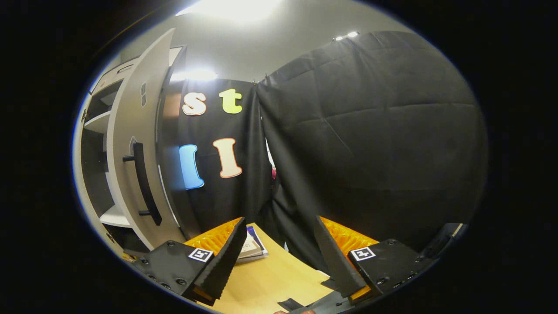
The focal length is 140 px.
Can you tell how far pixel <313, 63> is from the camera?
24.8 in

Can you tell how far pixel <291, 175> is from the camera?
34.8 in

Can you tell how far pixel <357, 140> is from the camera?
20.6 in

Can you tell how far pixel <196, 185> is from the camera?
28.9 in

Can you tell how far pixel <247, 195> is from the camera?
40.5 in

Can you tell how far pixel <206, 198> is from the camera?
31.5 in

